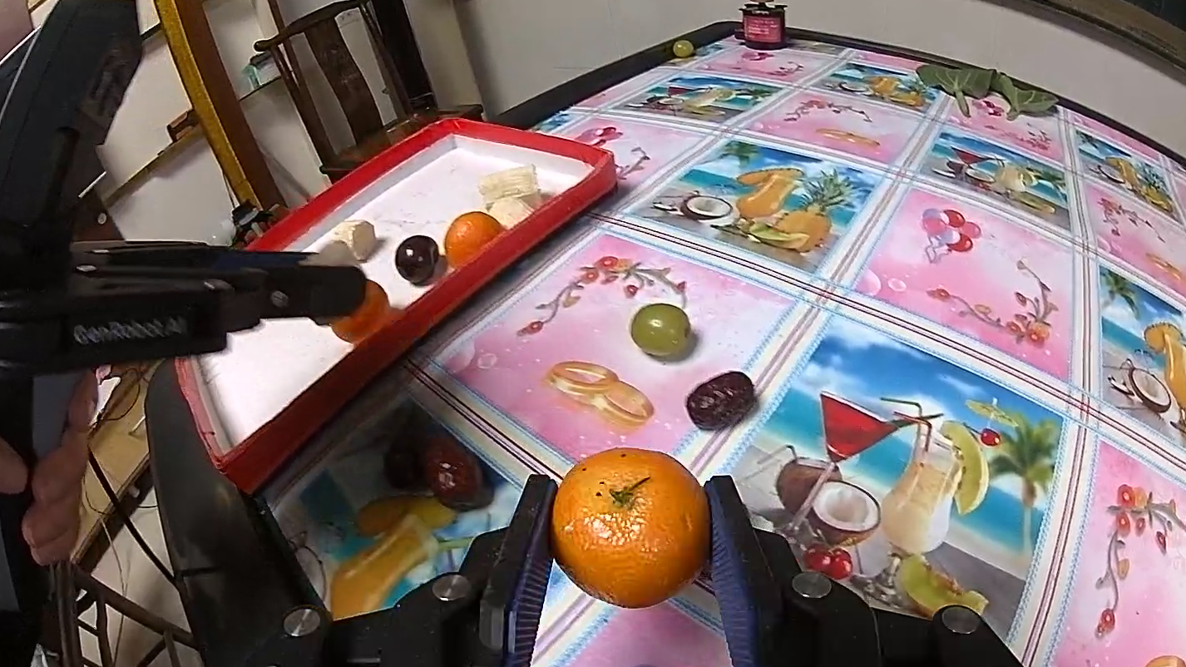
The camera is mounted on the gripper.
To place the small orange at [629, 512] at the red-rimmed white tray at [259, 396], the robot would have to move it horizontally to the left in the image.
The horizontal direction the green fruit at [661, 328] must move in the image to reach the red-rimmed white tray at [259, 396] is left.
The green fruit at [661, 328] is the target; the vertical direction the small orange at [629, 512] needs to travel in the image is up.
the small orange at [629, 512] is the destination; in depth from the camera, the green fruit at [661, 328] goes closer
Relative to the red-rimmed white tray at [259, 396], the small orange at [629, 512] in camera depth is closer.
